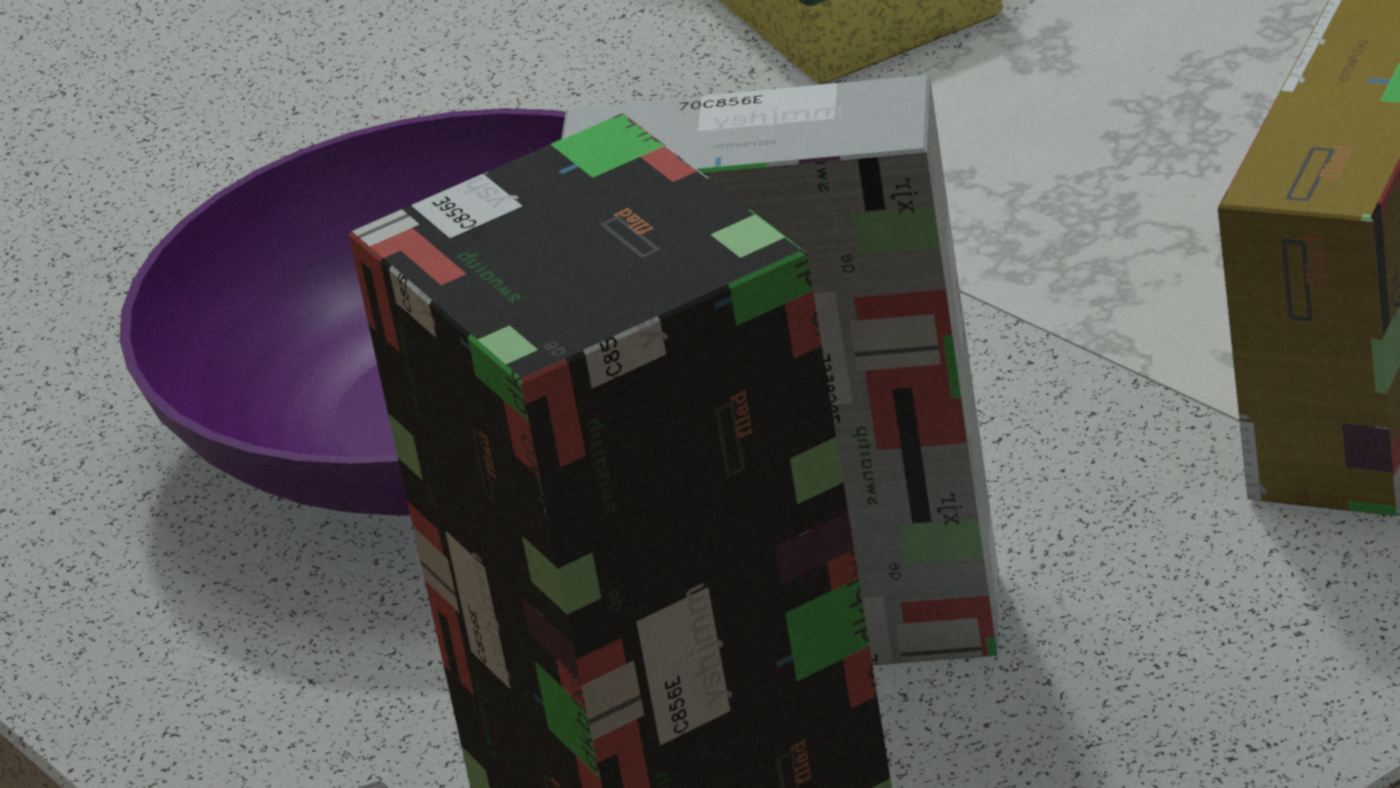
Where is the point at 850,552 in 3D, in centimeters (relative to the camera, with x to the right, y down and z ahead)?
(3.3, 3.5, 109.5)

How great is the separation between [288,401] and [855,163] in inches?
10.82

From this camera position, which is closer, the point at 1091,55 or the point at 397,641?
the point at 397,641

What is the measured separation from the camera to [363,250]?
1080mm

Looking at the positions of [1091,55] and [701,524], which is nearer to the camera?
[701,524]

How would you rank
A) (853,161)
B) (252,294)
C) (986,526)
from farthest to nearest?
1. (252,294)
2. (986,526)
3. (853,161)

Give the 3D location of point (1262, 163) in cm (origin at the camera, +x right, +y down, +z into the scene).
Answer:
(14.5, -6.0, 128.6)

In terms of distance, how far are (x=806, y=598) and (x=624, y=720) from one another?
0.05m

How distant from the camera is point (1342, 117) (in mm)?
1299

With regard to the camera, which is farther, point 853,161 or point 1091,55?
point 1091,55

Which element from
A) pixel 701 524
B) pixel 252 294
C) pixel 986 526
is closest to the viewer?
pixel 701 524

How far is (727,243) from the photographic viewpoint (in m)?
1.06

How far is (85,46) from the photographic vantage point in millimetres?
1623

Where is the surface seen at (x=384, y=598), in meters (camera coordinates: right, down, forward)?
(-0.085, 0.055, 1.348)

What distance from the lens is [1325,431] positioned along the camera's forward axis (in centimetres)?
130.2

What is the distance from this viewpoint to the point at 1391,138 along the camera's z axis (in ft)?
4.22

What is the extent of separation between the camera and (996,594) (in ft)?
4.27

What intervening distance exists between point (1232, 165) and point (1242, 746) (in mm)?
269

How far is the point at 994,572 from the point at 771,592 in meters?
0.22

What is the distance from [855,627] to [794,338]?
0.08 m

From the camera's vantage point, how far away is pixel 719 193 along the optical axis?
1.07 meters

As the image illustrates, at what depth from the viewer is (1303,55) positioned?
4.353ft

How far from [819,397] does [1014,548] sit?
0.26 metres
